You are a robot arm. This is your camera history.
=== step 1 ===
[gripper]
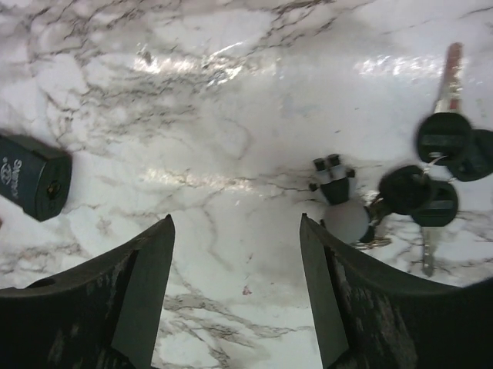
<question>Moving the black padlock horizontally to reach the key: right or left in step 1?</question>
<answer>right</answer>
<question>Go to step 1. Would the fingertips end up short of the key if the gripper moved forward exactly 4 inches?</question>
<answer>no</answer>
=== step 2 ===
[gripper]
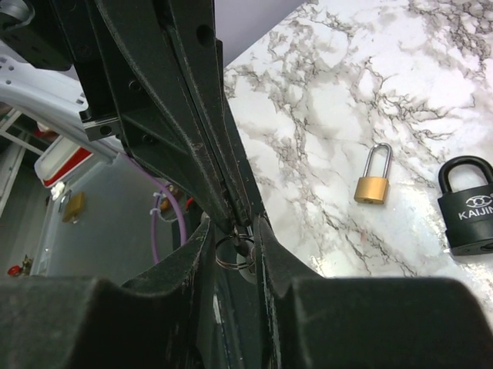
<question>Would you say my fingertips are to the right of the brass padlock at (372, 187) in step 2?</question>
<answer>no</answer>
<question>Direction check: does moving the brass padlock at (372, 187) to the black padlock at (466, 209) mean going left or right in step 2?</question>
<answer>right</answer>
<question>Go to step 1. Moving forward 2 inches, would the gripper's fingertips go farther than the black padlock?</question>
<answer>no</answer>
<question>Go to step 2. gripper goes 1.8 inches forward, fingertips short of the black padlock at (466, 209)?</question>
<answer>yes</answer>
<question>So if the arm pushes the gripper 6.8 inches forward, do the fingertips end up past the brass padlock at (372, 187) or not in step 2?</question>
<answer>yes</answer>
